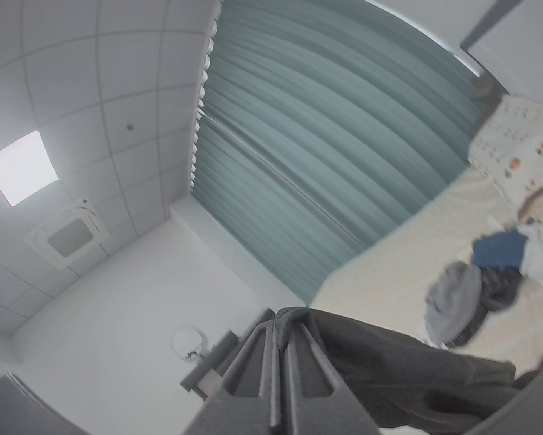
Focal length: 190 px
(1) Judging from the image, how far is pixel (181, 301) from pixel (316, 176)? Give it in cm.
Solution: They're about 268.1 cm apart.
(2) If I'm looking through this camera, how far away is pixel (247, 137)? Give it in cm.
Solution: Around 209.0 cm.
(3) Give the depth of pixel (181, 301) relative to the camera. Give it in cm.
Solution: Roughly 276.4 cm from the viewpoint.
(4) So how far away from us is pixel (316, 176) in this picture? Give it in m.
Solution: Approximately 1.851 m.
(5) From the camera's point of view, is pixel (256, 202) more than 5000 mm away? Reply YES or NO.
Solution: NO
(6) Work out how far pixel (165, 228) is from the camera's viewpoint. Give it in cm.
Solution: I'd say 335.5 cm.
